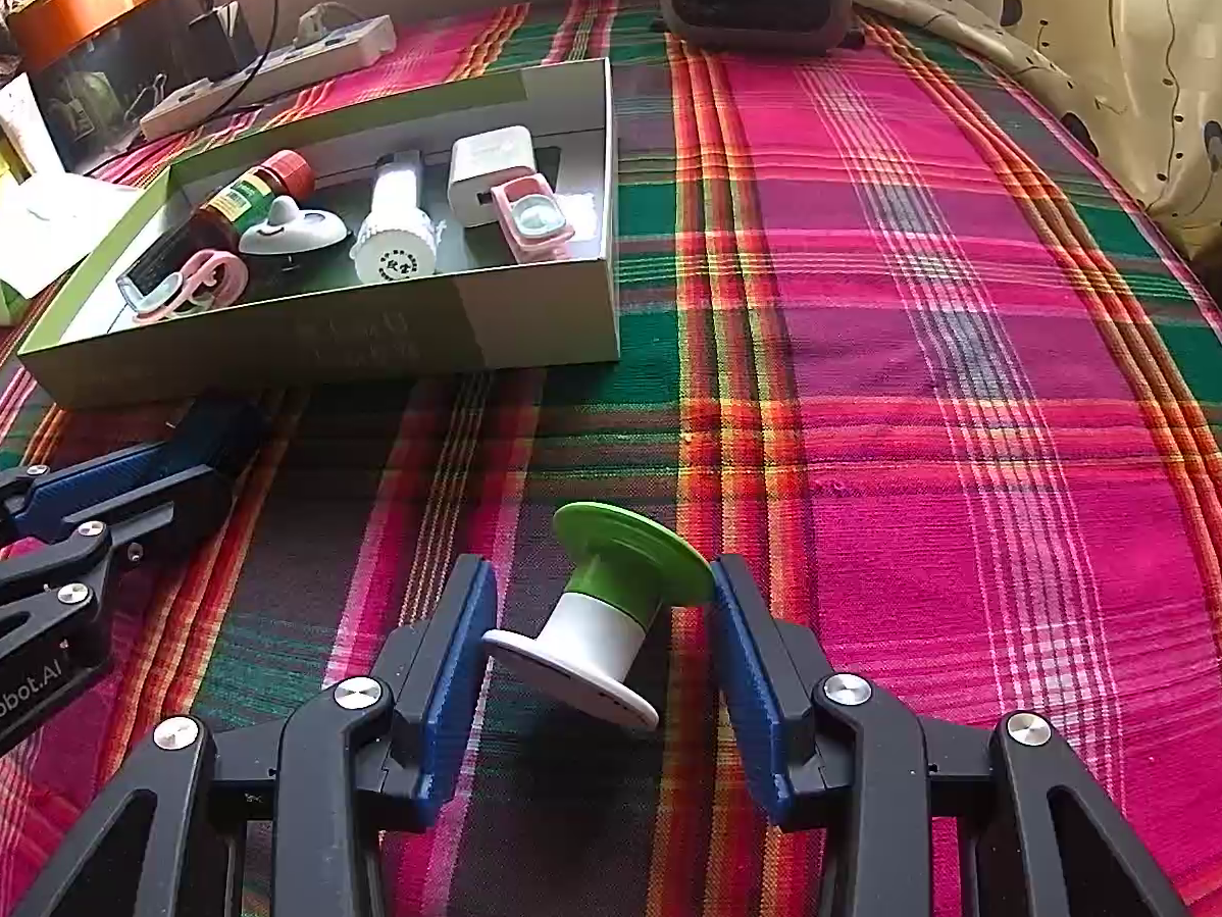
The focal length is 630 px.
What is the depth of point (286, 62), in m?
0.406
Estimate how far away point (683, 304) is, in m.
0.183
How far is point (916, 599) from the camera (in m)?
0.117
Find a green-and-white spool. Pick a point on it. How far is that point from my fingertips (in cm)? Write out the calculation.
Where the fingertips would meet: at (599, 586), depth ≈ 12.9 cm
Green-and-white spool: at (634, 565), depth ≈ 10.8 cm
Ahead = object depth - fingertip depth = 10.8 - 12.9 = -2.1 cm
Right of the fingertips ≈ 0.6 cm
Down from the fingertips ≈ -1.0 cm
Straight-line distance = √(ahead² + right² + down²) = √((-2.1)² + 0.6² + (-1.0)²) = 2.4 cm
